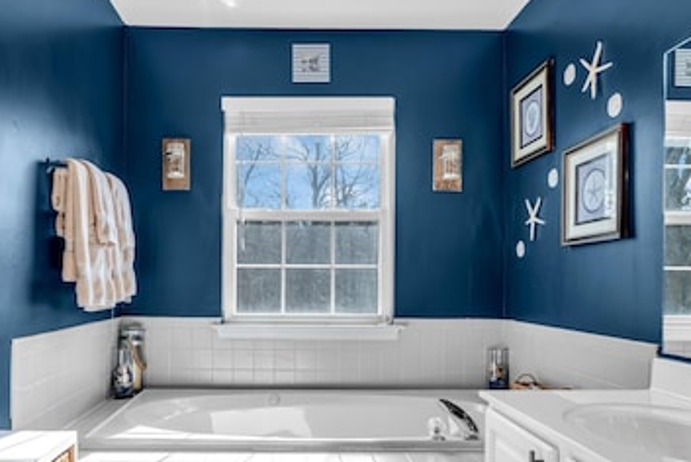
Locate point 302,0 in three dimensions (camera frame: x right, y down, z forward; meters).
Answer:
(-0.21, -1.05, 2.76)

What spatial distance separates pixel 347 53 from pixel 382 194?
74cm

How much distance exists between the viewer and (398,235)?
10.0 feet

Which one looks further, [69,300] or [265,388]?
[265,388]

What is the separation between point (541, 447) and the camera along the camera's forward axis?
1.43m

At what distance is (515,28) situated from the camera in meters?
3.10

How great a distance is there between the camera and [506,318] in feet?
10.0

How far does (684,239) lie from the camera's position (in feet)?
5.81

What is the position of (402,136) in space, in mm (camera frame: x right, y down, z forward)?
(275, -480, 3098)

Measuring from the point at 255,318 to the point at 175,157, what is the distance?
0.93 metres

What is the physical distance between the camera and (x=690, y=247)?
174cm

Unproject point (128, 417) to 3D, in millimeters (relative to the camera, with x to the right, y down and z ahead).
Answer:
(-917, 786, 2286)

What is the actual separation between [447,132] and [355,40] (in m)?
0.67

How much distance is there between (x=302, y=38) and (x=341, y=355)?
1.63 m

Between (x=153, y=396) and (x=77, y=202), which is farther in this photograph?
(x=153, y=396)

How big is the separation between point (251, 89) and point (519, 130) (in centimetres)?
134

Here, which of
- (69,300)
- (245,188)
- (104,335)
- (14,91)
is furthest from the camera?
(245,188)

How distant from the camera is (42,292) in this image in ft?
6.28

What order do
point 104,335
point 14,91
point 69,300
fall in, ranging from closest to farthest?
point 14,91, point 69,300, point 104,335

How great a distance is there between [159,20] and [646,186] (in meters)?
2.30

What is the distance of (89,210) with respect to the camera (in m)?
2.06

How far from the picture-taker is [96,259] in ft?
6.80
